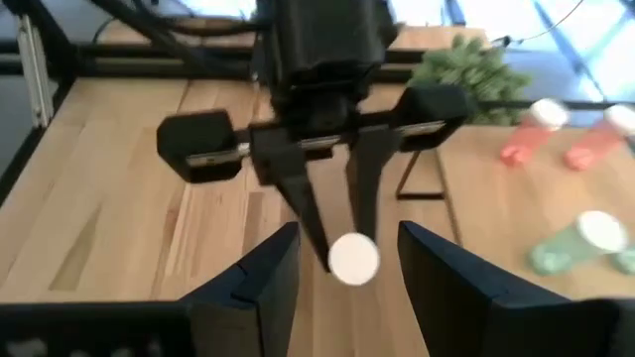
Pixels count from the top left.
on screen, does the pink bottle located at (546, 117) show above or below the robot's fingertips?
Above.
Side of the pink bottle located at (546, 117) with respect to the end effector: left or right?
Right.
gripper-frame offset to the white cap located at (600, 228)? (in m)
0.162 m right; 0.043 m down; 0.079 m forward.
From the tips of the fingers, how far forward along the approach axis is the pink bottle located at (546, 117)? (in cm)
15.9 cm.
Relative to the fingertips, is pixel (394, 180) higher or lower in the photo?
Higher.
